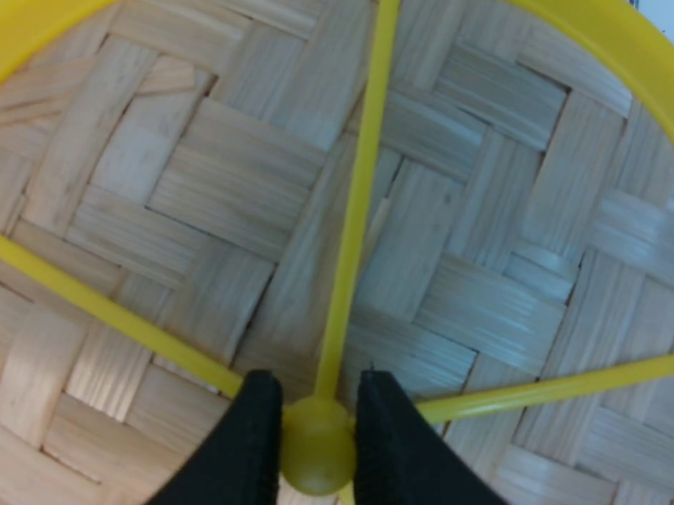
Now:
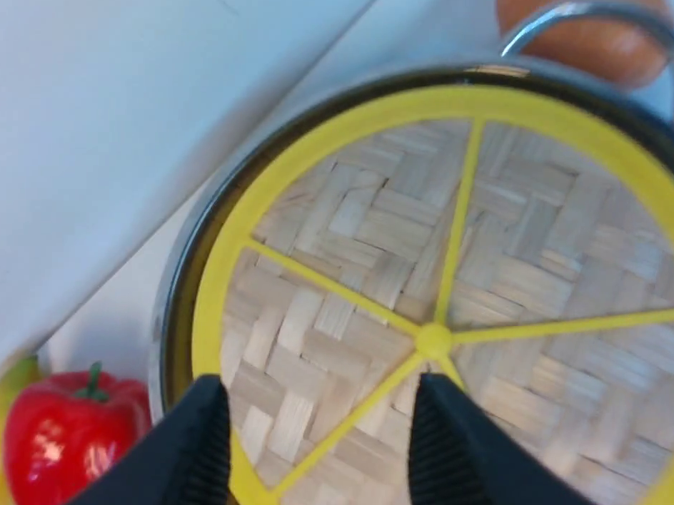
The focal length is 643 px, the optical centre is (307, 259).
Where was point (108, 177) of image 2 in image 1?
out of view
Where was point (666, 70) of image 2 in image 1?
out of view
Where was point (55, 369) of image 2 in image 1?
out of view
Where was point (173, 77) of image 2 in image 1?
out of view
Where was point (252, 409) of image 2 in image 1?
out of view
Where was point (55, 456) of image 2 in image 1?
out of view
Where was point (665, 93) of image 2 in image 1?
out of view
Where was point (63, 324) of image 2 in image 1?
out of view
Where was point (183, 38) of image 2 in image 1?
out of view
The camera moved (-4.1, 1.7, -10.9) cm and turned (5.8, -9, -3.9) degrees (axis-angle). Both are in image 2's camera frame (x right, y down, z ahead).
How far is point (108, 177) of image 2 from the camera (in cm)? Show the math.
Match in image 1: out of view, so can't triangulate
Depth by eye ≈ 31.3 cm
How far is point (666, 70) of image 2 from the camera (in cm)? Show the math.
Match in image 1: out of view, so can't triangulate
Depth by eye ≈ 32.6 cm
